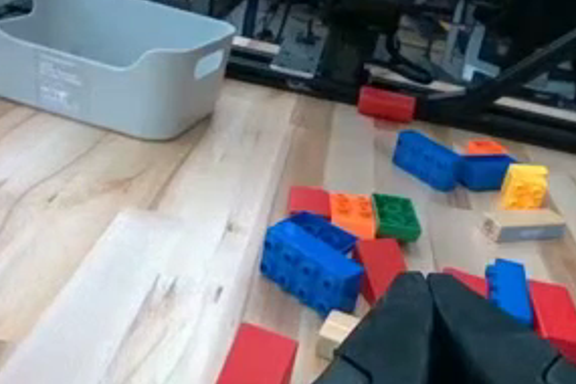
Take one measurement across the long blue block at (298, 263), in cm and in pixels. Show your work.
Real span ~ 5.6 cm
Edge pixels: (264, 241), (355, 299)
Apparent span = sqrt((355 - 264)**2 + (299 - 241)**2) = 108 px
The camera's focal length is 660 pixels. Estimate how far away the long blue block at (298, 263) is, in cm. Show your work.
Distance from the camera = focal length * real span / apparent span = 660 * 5.6 / 108 = 34.2 cm
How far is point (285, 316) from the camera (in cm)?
31.9
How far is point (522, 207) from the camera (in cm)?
46.5
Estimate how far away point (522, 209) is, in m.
0.451
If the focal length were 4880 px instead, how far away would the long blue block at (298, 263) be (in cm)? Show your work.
Distance from the camera = focal length * real span / apparent span = 4880 * 5.6 / 108 = 253.0 cm
